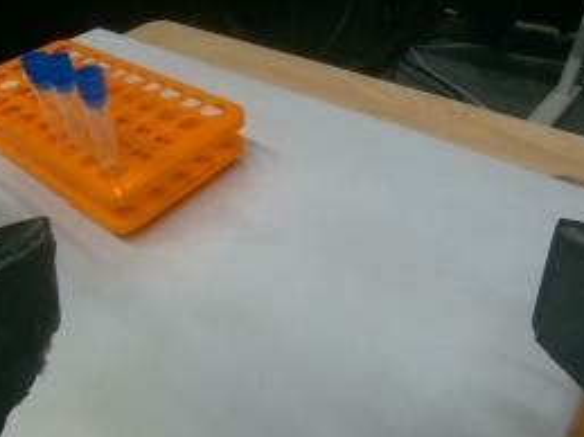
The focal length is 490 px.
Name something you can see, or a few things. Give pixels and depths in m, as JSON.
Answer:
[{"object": "orange rack", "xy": [156, 147], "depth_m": 0.315}]

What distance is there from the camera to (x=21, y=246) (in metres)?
0.072

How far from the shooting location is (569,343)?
0.084 m

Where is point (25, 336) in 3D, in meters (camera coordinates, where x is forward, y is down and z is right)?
(0.072, 0.018, -0.041)

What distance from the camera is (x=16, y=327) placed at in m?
0.070

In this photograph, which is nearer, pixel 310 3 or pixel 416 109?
pixel 416 109

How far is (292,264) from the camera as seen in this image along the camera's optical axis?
0.992ft

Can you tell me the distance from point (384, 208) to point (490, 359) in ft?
0.392

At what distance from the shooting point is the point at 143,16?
142.4cm

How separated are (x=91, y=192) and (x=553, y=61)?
6.258 ft

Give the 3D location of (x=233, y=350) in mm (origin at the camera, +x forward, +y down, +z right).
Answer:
(259, 70, -32)

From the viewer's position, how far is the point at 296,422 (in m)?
0.231

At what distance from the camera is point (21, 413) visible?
23.2 cm

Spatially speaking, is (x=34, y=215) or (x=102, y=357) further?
(x=34, y=215)

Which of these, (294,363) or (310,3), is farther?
(310,3)

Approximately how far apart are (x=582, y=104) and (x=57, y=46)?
1596 mm

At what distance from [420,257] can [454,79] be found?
5.216ft

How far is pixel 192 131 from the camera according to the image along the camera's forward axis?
32.7 centimetres
